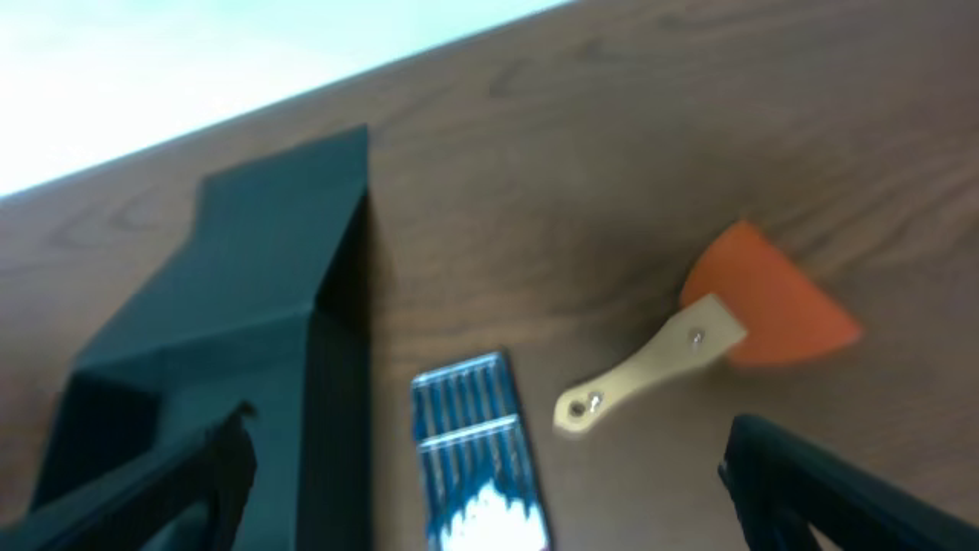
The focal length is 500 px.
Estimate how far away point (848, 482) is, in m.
0.066
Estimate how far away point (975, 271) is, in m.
0.294
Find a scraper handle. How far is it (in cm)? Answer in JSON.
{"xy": [701, 331], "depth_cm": 32.1}
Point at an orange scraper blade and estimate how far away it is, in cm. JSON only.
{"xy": [797, 322], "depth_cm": 30.3}
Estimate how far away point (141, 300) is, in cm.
40.4
